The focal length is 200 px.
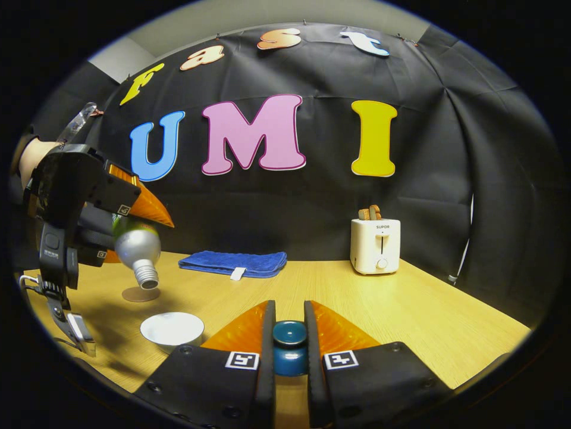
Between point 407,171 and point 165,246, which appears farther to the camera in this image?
point 165,246

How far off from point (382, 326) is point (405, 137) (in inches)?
27.12

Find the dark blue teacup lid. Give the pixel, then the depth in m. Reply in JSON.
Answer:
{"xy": [289, 344], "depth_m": 0.082}

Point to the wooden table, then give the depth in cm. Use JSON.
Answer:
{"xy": [430, 322], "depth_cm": 19.7}

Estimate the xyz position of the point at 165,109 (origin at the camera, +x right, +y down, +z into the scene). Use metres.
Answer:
(-0.570, -0.566, 0.635)

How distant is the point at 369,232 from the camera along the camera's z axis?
49.4 cm

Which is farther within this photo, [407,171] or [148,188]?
[148,188]

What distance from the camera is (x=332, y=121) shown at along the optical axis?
0.59 m

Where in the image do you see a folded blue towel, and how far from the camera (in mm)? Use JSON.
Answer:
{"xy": [234, 263], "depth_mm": 633}

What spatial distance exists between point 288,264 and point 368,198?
413 mm

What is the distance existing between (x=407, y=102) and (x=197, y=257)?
1.10m

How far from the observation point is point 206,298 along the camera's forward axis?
365mm

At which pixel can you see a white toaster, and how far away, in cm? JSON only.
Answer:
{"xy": [375, 245], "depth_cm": 48.2}

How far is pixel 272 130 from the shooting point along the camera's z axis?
63.1 centimetres

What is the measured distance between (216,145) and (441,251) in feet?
3.24

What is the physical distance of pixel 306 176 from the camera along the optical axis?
0.67 meters

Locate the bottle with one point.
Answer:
(137, 247)

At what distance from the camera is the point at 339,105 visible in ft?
1.87

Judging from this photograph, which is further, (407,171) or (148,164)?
(148,164)

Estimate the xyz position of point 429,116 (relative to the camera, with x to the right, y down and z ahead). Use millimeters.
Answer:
(569, -452, 497)

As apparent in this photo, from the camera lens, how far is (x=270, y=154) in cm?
65.5

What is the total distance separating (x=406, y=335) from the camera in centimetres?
18.5
